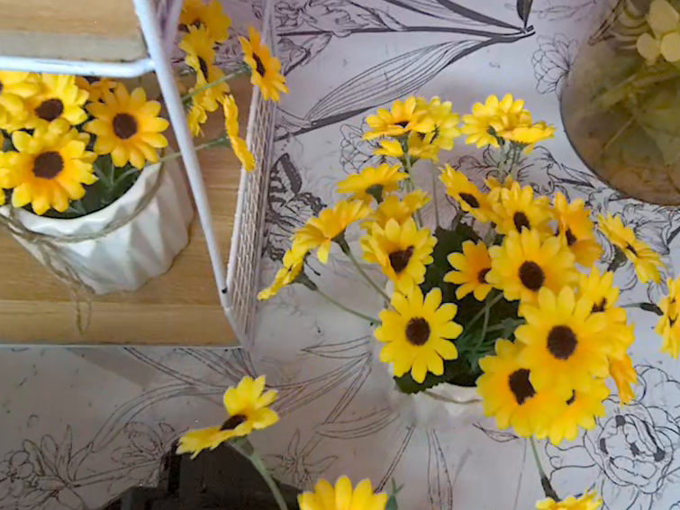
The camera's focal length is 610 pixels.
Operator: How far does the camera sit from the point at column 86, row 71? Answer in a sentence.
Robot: That's 16.0 cm.
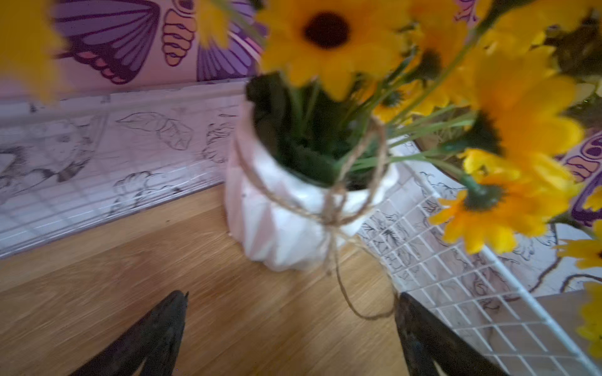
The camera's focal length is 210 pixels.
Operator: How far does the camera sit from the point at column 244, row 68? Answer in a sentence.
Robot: That's 30.9 cm.
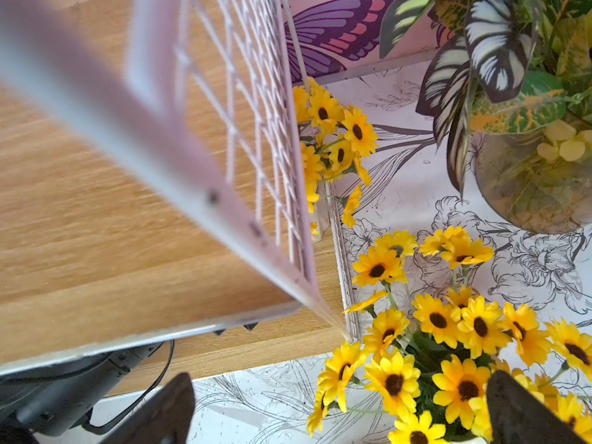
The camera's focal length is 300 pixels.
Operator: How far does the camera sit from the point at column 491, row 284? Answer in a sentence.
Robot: That's 29.2 cm.
